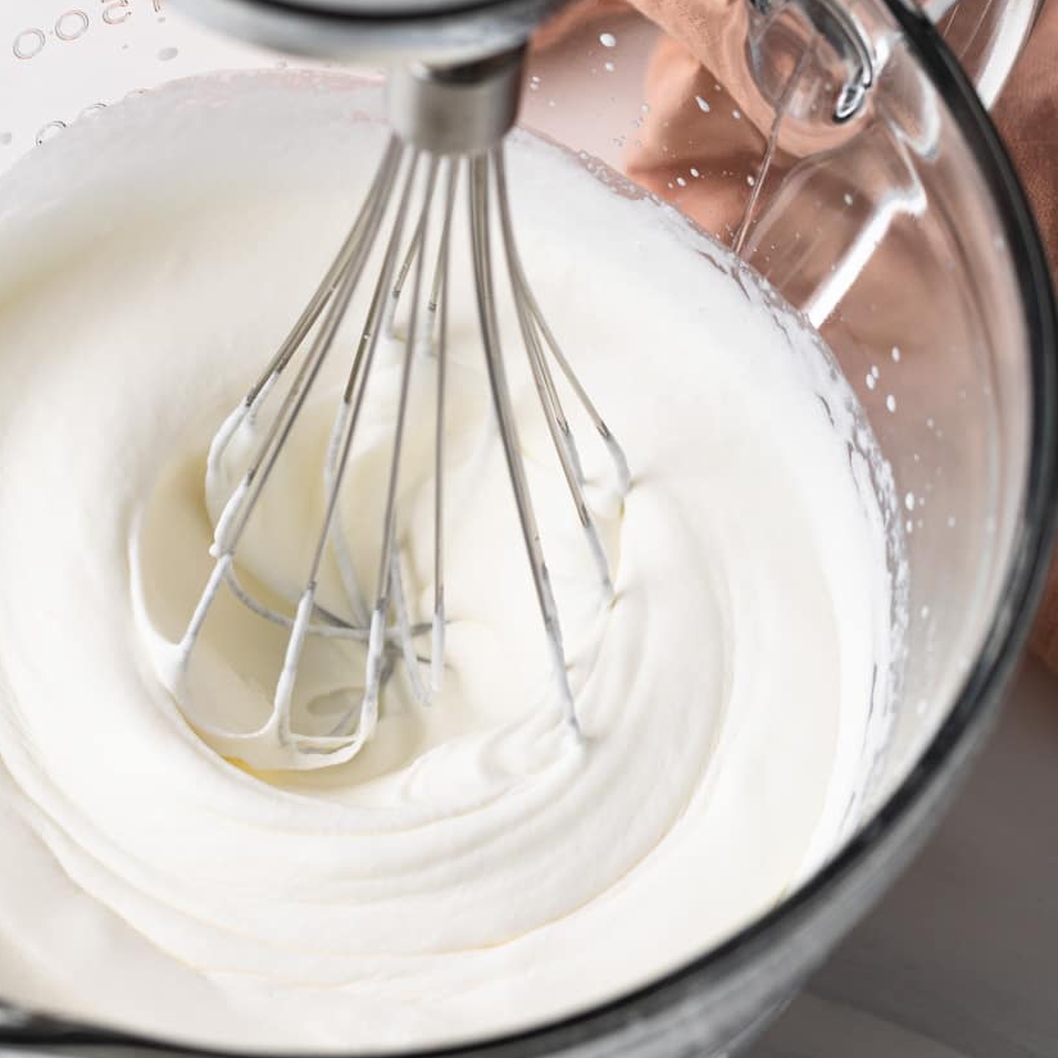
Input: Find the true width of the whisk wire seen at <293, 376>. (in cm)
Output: Looks like 5.7 cm.
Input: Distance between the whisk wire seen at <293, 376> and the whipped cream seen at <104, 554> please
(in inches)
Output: Approximately 1.6 in.
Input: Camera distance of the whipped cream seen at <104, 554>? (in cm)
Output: The whipped cream seen at <104, 554> sits about 54.9 cm away.
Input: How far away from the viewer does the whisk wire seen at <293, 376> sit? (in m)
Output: It's roughly 0.565 m from the lens.
